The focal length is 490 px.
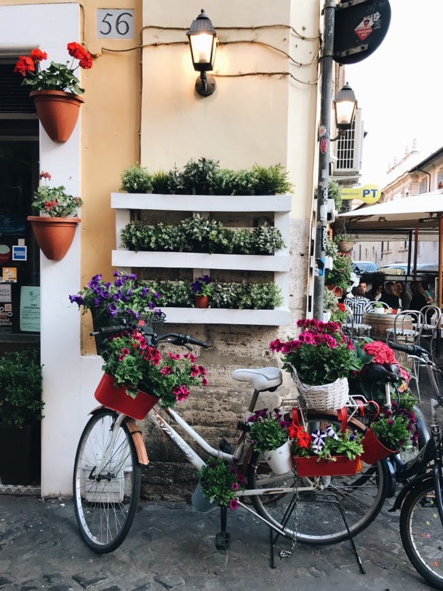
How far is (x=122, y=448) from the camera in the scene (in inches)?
127

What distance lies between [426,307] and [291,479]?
5.96 metres

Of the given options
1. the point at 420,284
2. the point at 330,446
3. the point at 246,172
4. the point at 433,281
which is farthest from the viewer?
the point at 433,281

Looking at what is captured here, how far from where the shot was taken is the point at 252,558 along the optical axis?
3213mm

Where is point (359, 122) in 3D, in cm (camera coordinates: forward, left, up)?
(1145, -320, 401)

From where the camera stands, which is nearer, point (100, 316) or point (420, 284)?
point (100, 316)

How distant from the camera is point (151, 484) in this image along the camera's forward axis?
156 inches

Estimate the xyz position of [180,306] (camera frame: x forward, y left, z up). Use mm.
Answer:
(3736, 311, -85)

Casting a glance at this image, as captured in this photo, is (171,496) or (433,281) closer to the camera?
(171,496)

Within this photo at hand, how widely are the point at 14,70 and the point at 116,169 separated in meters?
1.10

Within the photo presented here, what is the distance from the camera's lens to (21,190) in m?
4.68

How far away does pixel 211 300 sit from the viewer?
3.70 m

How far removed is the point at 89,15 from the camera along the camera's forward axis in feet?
12.5

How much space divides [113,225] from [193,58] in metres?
1.36

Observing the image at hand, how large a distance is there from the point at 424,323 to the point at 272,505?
4966mm

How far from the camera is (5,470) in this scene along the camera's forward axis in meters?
4.01

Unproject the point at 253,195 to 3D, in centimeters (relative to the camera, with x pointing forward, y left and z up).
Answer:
(362, -23, 73)

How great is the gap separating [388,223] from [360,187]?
1388mm

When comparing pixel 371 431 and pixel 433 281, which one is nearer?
pixel 371 431

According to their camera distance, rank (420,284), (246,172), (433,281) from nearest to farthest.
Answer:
1. (246,172)
2. (420,284)
3. (433,281)

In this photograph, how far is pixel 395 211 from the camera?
329 inches

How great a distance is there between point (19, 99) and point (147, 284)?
2175mm

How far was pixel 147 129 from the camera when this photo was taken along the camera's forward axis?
149 inches
